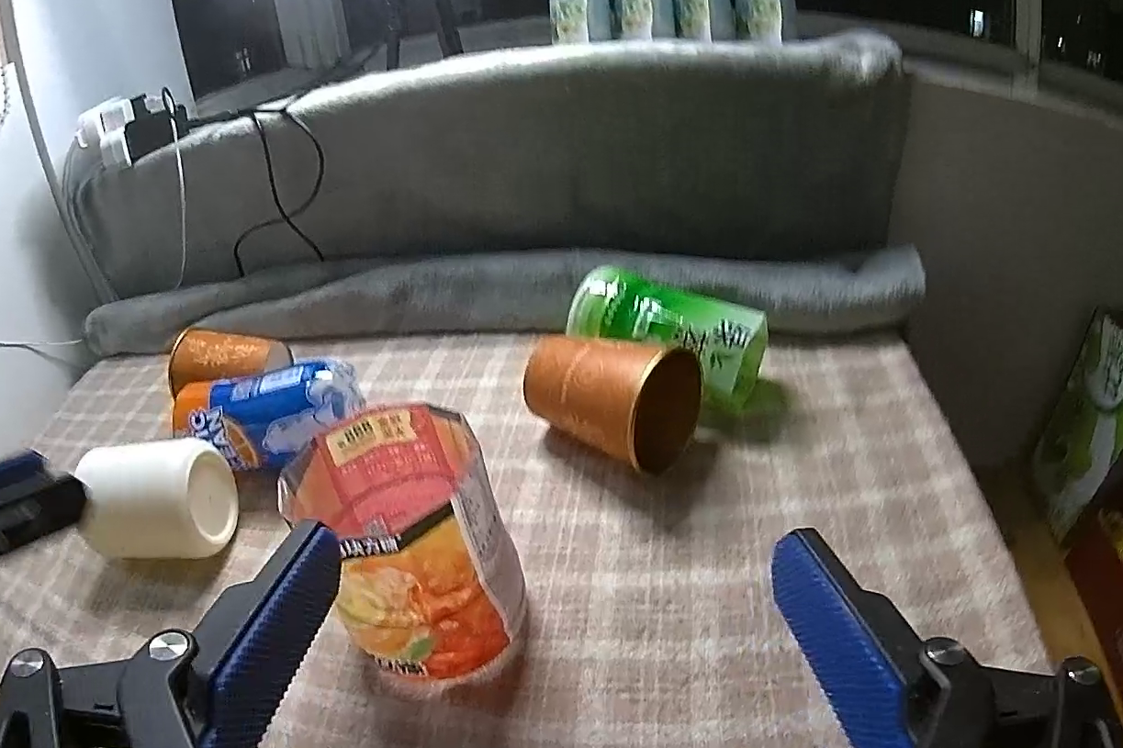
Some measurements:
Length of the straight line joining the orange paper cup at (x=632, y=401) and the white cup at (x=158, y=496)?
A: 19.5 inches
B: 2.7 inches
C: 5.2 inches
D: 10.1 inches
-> D: 10.1 inches
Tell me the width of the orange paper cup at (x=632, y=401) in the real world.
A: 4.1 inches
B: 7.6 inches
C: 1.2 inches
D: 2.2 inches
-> D: 2.2 inches
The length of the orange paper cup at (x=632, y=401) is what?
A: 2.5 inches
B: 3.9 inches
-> B: 3.9 inches
